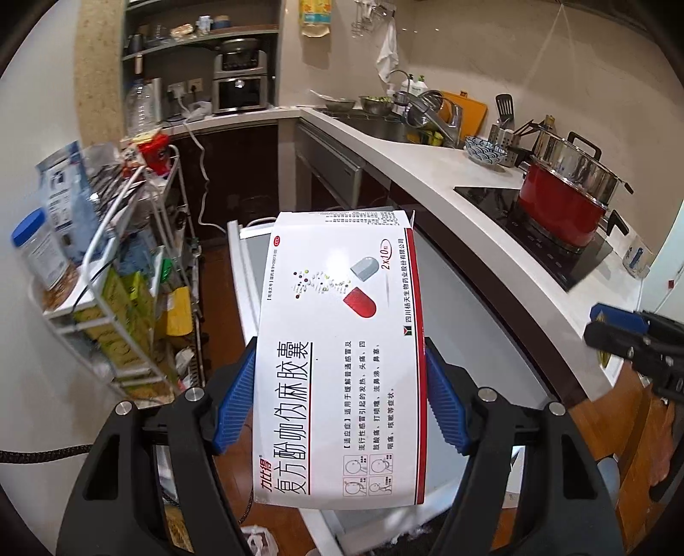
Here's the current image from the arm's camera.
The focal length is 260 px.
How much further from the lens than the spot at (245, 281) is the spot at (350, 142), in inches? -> 12.2
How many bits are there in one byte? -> Eight bits
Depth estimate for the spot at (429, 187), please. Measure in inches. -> 17.7
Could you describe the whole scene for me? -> This is a kitchen with a long white counter running along the right side and a sink further back. A white cart packed with groceries stands on the left, above a brown floor. In the foreground, a white box with Chinese writing sits between the black and blue jaws of a gripper.
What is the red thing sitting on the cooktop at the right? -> A red cooking pot
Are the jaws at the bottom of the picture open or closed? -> Open, with a box between them
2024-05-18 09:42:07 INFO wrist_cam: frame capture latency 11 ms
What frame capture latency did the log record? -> The log recorded a frame capture latency of 11 ms.
